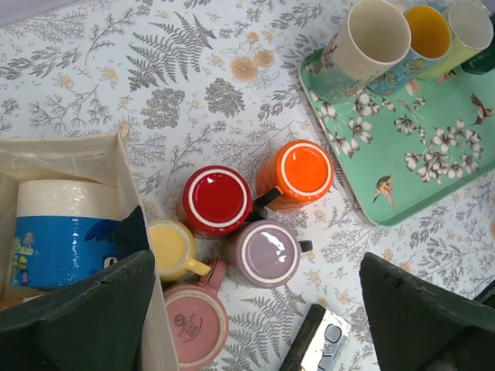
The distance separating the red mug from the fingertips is 272 millimeters.
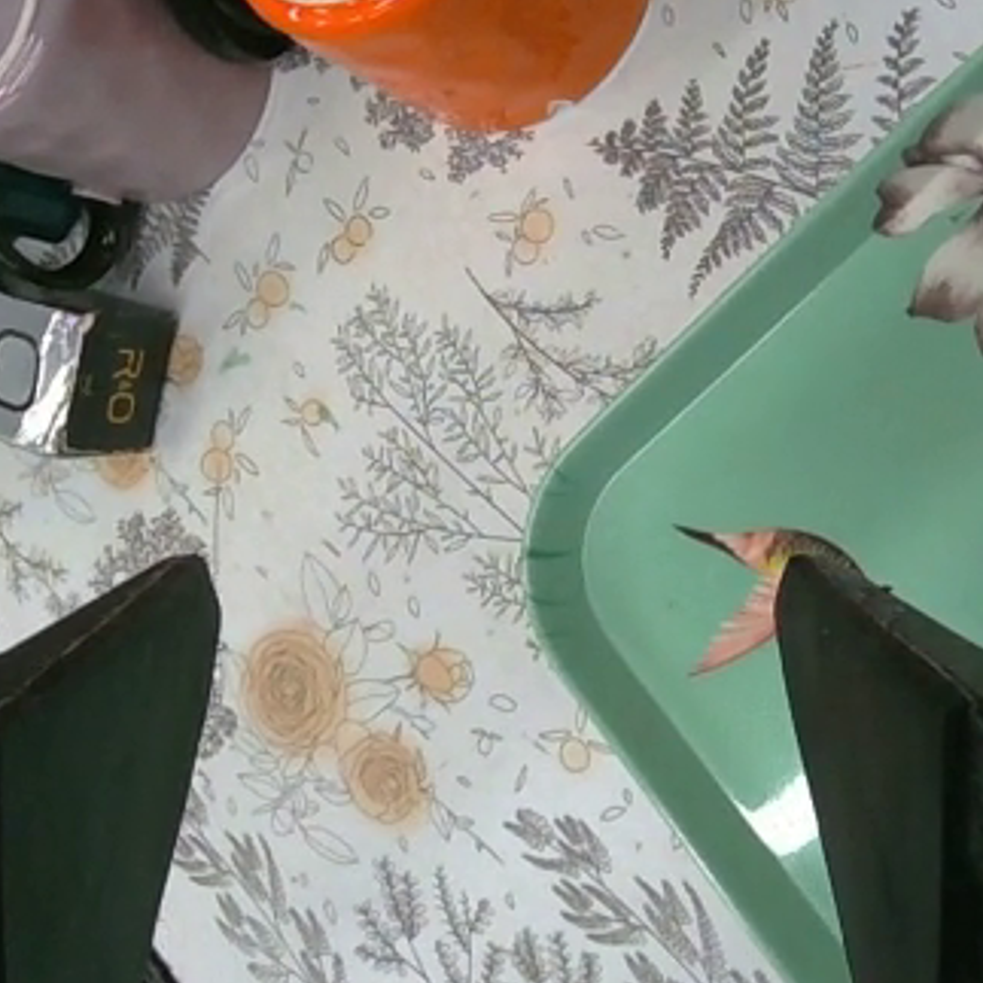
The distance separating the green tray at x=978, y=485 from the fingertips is 177 millimeters.
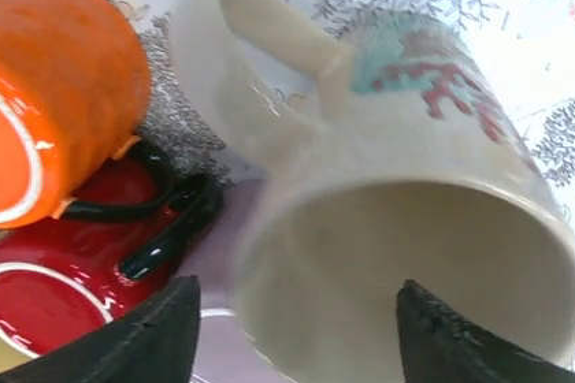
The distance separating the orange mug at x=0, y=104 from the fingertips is 122 millimeters.
